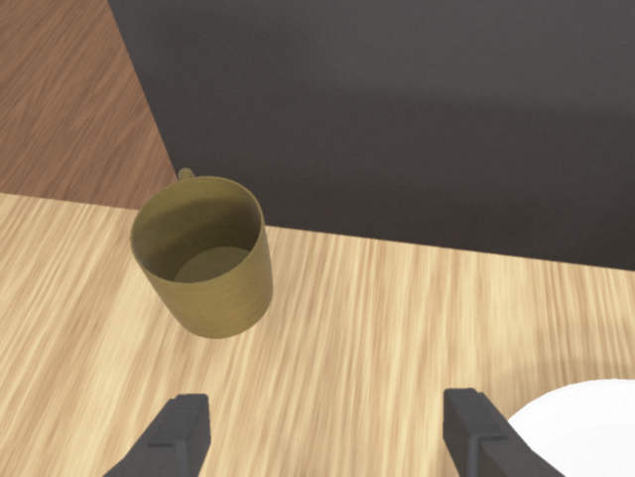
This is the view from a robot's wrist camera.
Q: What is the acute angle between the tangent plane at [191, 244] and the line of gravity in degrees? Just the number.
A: 3
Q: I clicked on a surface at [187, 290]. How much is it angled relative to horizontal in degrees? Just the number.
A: 90
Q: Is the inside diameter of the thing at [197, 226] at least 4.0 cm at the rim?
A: yes
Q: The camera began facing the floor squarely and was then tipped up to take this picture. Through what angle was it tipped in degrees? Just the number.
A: 34
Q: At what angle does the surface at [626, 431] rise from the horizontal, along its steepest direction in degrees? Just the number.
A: 0
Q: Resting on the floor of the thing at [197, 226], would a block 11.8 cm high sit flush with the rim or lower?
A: no
